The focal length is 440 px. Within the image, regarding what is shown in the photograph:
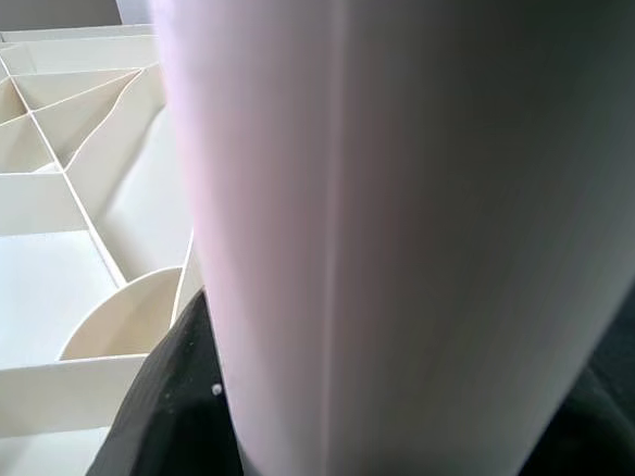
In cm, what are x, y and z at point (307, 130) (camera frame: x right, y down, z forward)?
(-0.1, -1.1, 4.6)

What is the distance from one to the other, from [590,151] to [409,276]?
2.3cm

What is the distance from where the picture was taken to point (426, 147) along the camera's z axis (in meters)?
0.043

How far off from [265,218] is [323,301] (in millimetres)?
12

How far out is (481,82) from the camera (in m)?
0.040

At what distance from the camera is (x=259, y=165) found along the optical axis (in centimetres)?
5.0

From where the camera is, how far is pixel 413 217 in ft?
0.154

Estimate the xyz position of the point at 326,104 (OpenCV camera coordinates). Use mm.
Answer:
(1, -13, 44)

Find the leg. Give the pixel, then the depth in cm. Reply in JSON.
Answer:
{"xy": [403, 189], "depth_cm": 4.6}

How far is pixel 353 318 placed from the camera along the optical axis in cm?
5.5

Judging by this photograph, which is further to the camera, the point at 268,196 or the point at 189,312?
the point at 189,312

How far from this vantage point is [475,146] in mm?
43

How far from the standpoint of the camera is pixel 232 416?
0.065 meters

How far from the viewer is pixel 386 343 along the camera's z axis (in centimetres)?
5.6

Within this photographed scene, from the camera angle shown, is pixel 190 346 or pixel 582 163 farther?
pixel 190 346

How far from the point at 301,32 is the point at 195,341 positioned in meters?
0.048
